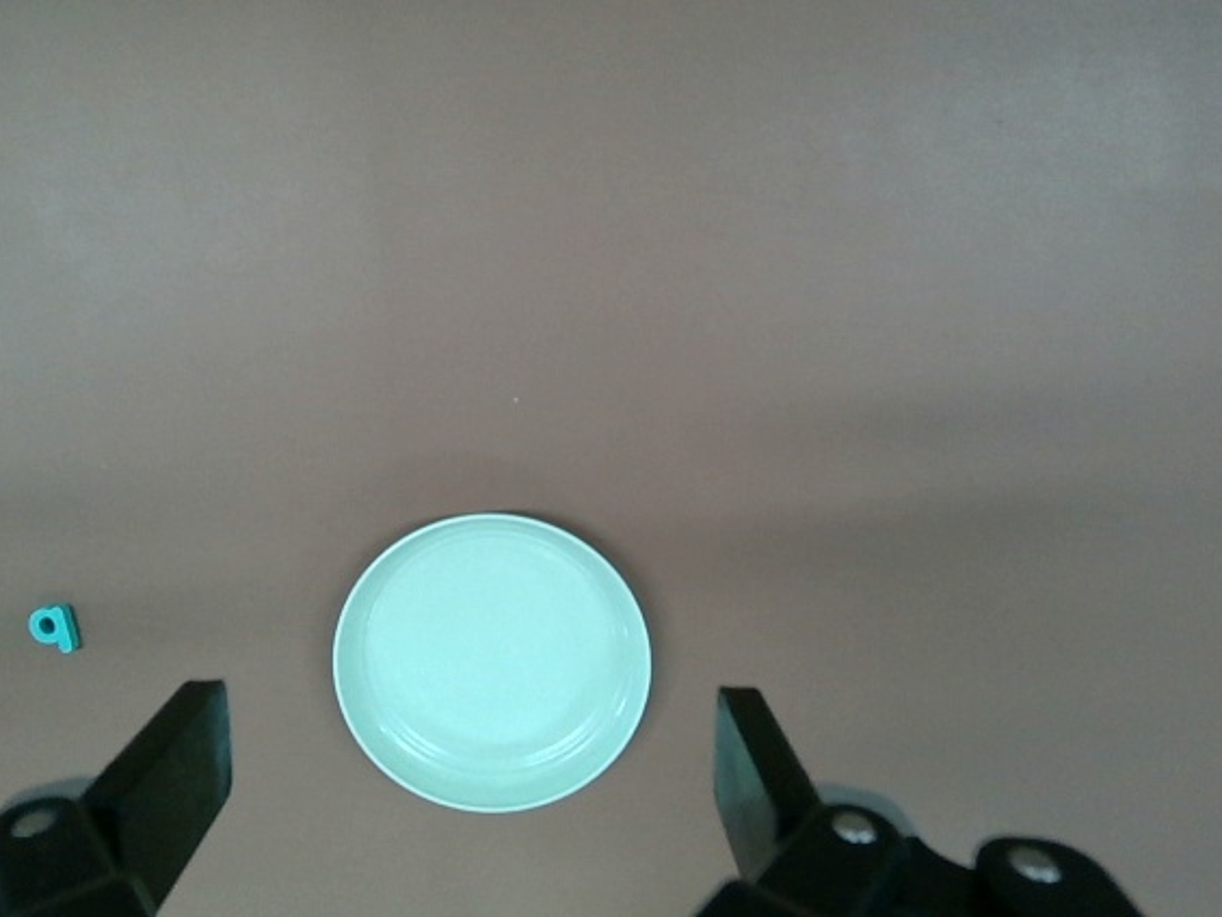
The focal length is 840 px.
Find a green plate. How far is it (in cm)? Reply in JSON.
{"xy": [489, 662], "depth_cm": 54.3}
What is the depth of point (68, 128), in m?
0.502
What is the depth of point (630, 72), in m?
0.491
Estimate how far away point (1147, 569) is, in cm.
52.9
